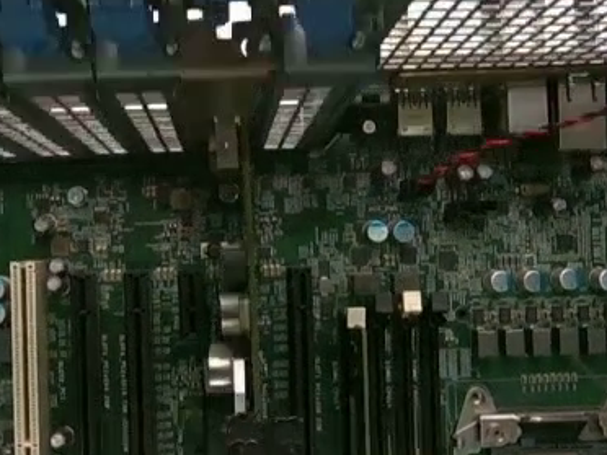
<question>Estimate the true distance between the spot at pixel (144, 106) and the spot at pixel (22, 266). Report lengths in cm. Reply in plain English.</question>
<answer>Just about 9.4 cm.</answer>
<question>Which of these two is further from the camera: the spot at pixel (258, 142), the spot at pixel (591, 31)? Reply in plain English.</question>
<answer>the spot at pixel (258, 142)</answer>
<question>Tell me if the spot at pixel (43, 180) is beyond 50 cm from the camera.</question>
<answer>no</answer>
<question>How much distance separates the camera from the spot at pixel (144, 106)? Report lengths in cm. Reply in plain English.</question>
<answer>About 16.5 cm from the camera.</answer>
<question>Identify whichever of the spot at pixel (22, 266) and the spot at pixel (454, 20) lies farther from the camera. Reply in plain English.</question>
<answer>The spot at pixel (22, 266), it's more distant.</answer>
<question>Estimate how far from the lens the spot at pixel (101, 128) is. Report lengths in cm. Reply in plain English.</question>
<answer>Depth: 18.6 cm.</answer>
